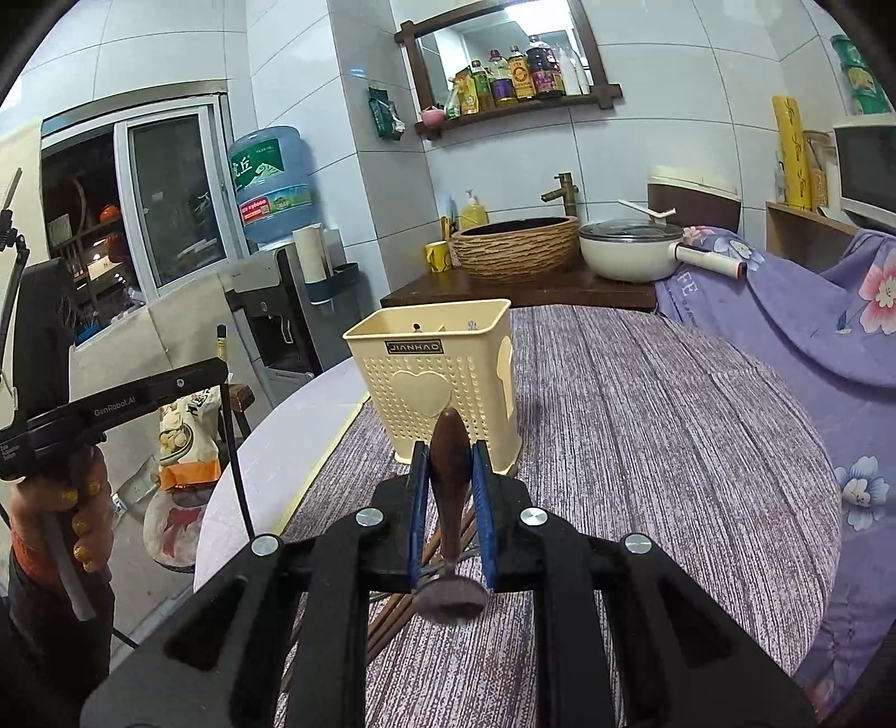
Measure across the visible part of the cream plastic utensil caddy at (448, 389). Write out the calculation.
Actual span: about 13.6 cm
Endpoints: (370, 396), (513, 385)
Span in the image = sqrt((513 - 370)^2 + (396 - 385)^2) = 143 px
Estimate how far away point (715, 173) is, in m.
0.76
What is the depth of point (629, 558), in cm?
6.1
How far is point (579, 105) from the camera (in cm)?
86.9
